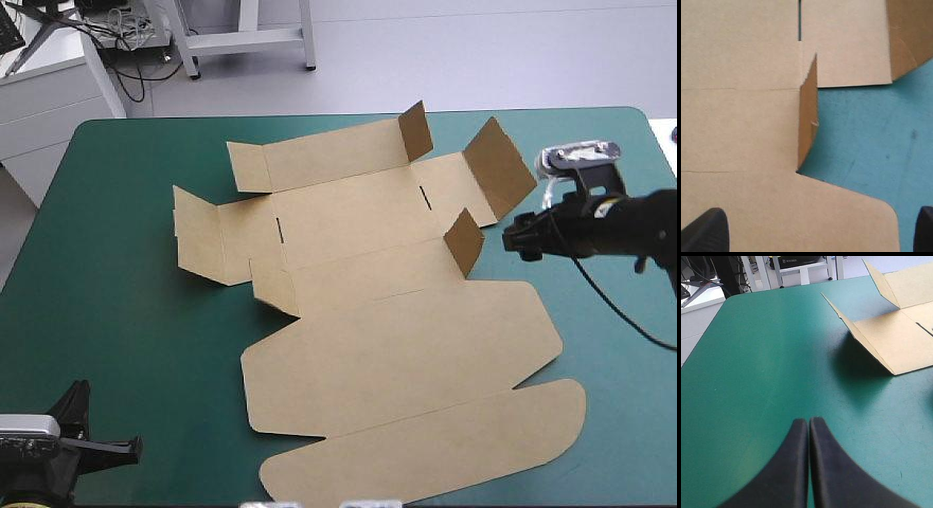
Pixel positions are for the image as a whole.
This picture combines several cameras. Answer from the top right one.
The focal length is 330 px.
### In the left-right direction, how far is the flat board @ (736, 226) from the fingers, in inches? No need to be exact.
It comes to 3 inches left.

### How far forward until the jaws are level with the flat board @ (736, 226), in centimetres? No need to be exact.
18 centimetres in the pointing direction.

